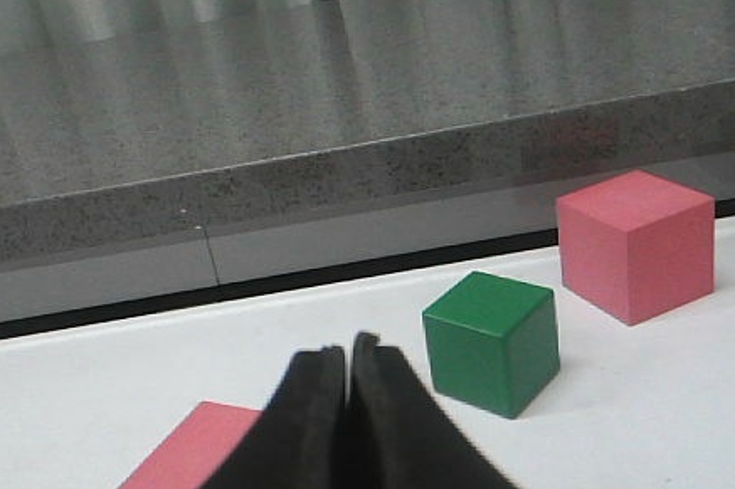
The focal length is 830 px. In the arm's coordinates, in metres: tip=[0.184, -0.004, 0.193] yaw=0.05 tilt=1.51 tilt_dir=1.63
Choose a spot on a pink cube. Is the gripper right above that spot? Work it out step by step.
Pink cube: at (634, 231)
Spot straight below the gripper: below the image
Error right in the image ≈ 0.141 m
Error up in the image ≈ 0.302 m
Image right, in the arm's axes = (cos(yaw), sin(yaw)) = (cos(0.05), sin(0.05)) = (0.999, 0.050)
Image up, in the arm's axes = (-sin(yaw), cos(yaw)) = (-0.050, 0.999)
Move = error right · image right + error up · image up = 0.141 · (0.999, 0.050) + 0.302 · (-0.050, 0.999) = (0.126, 0.309) m
Target = tip + move = (0.184, -0.004) + (0.126, 0.309) = (0.310, 0.305) m
Distance to move = √(0.126² + 0.309²) = 0.334 m
Lined up (within 0.02 m)? 0.334 ≥ 0.02, so no
